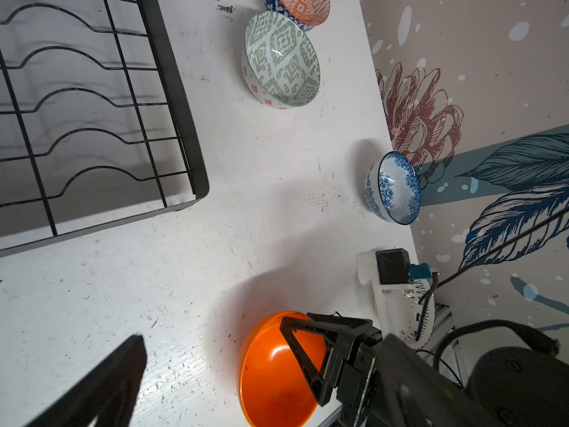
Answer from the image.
<question>Which has the larger depth value, the surface at (x=350, y=209) or the surface at (x=153, y=86)?</question>
<answer>The surface at (x=350, y=209).</answer>
<question>Which is closer to where the photo was taken from, the surface at (x=164, y=189) or the surface at (x=513, y=202)?</question>
<answer>The surface at (x=164, y=189).</answer>
<question>depth from camera for the surface at (x=191, y=94)</question>
<answer>0.285 m.</answer>
<question>Is the surface at (x=520, y=176) or the surface at (x=309, y=243) the nearer one?</question>
<answer>The surface at (x=309, y=243).</answer>
<question>What distance is there between the surface at (x=309, y=243) and the surface at (x=164, y=189)?</question>
<answer>0.216 m.</answer>
